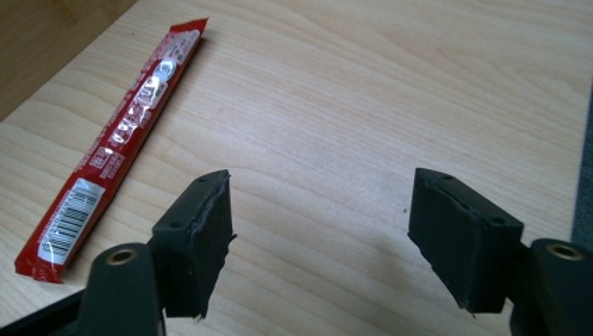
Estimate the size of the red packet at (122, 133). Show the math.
True span ≈ 14.7 cm
Edge pixels: (34, 277), (192, 21)
Span in pixels = √((192 − 34)² + (277 − 21)²) = 301 px
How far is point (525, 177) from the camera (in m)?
0.129
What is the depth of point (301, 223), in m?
0.127
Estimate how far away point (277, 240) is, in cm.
12.5
